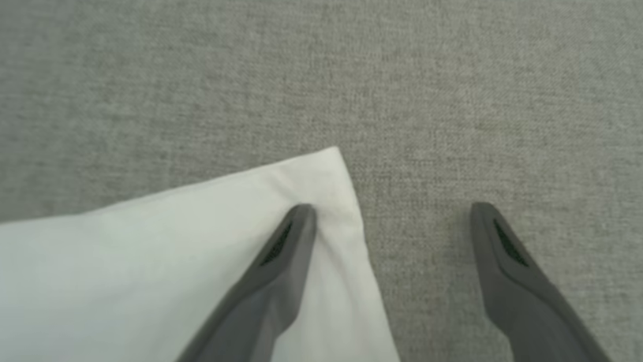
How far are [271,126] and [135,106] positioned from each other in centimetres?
3.3

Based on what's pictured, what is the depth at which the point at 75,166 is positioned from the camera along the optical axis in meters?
0.097

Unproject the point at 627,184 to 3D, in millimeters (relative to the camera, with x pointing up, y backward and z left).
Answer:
(-1, -103, -90)

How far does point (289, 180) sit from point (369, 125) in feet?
0.086

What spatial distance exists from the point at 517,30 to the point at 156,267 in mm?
125

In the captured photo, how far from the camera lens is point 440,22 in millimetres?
119

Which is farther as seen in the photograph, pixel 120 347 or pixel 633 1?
pixel 633 1

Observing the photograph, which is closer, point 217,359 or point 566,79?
point 217,359

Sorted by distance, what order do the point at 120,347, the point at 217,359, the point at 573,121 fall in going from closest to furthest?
the point at 217,359 → the point at 120,347 → the point at 573,121

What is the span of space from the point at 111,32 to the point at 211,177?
0.050m

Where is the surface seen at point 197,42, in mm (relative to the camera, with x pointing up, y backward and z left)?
(37, -111, 33)

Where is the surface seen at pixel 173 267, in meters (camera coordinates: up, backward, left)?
(-0.019, -0.090, 0.032)

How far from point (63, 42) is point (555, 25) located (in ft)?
0.484

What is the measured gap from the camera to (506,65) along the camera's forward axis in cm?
11.4

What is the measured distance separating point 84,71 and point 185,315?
0.220ft

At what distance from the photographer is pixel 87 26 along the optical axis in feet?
0.365

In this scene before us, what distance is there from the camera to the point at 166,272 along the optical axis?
0.295ft

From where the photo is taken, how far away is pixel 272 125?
10.3 cm

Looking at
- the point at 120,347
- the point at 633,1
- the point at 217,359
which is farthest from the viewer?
the point at 633,1

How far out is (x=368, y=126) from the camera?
0.104 meters

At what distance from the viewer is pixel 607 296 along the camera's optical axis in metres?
0.093

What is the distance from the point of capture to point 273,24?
115 mm
